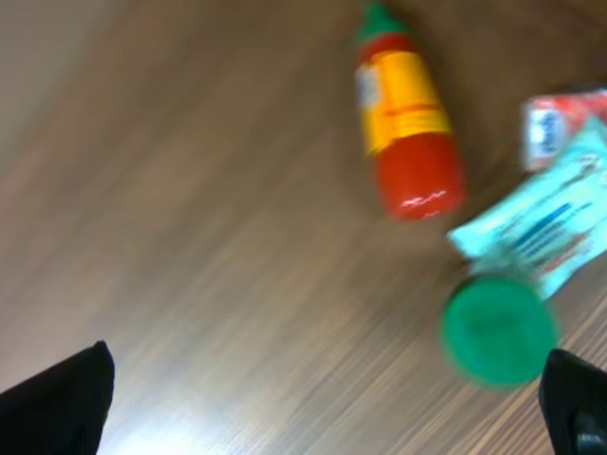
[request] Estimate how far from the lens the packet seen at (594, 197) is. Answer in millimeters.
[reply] I'd estimate 319 millimeters.
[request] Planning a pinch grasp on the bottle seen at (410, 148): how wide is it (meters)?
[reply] I'd estimate 0.060 meters.
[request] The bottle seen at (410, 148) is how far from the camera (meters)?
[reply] I'd estimate 0.332 meters.
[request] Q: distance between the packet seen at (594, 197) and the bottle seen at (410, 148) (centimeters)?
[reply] ~13.7 centimeters
